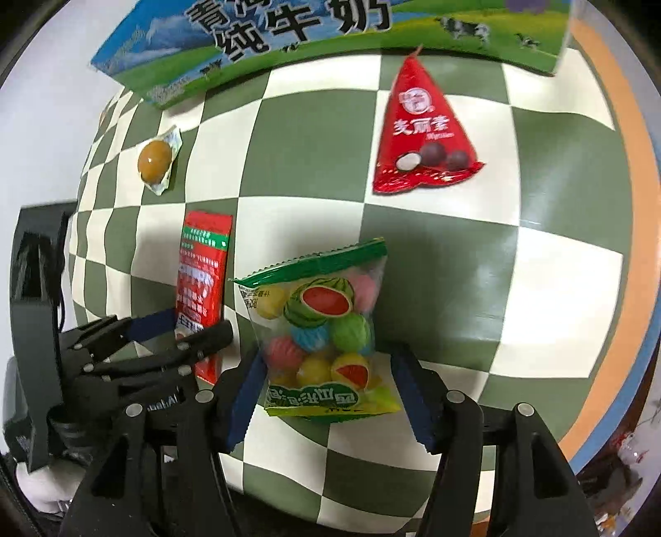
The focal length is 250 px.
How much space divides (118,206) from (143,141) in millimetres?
76

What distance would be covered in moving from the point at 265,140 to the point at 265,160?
0.016m

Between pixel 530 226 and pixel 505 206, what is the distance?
0.057ft

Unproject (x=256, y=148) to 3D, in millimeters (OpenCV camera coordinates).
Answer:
(-47, -87, 150)

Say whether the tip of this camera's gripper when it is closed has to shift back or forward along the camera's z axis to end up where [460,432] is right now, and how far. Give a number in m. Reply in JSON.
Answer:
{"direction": "back", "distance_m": 0.076}

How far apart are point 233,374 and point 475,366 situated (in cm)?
11.7

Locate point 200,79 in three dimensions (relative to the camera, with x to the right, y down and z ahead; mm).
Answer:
(-108, -170, 146)

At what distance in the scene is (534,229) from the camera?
0.098 metres

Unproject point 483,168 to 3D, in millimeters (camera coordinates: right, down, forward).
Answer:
(82, -58, 107)

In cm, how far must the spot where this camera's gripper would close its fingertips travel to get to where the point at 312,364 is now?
2.8

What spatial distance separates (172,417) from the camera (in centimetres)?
6.3

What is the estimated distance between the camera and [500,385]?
10.7 cm

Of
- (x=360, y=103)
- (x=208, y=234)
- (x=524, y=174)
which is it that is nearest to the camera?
(x=524, y=174)

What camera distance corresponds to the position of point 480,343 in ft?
0.367

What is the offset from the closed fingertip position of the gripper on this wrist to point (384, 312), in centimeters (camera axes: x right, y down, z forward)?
(2.8, -2.0, -0.1)

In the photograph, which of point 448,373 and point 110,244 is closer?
point 448,373

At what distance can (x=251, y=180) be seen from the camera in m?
0.151

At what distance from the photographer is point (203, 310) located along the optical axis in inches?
6.36

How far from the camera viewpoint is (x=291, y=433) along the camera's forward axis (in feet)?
0.499

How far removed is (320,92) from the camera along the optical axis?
0.437 ft

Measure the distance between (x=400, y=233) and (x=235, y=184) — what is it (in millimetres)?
111

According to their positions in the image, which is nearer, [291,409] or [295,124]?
[291,409]

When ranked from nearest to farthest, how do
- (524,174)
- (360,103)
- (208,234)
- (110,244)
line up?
1. (524,174)
2. (360,103)
3. (208,234)
4. (110,244)

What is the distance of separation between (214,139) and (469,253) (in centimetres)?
19.0

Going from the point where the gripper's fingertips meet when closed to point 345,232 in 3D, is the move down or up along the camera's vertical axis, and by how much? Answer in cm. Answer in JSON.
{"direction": "up", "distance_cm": 6.1}

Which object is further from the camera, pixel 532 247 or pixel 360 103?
pixel 360 103

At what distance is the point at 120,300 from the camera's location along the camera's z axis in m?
0.208
